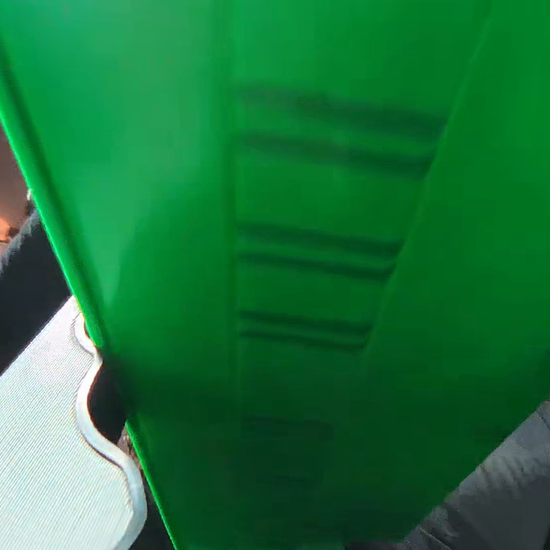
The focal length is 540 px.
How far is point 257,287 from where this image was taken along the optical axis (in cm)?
9.6

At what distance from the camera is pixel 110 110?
75 mm

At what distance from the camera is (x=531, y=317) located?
0.097 m

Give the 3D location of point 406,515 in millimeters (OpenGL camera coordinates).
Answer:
(43, -78, -164)

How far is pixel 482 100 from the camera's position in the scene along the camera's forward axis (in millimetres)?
69

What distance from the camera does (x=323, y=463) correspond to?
14.0 centimetres

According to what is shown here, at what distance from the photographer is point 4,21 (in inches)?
2.72

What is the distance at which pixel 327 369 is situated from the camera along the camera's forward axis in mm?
112

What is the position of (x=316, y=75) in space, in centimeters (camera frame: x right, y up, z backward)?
(0.6, 2.4, -6.9)

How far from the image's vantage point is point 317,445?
13.4 centimetres

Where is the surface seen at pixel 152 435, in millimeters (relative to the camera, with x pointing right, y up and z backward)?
(-28, -39, -134)

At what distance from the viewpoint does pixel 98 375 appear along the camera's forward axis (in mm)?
101
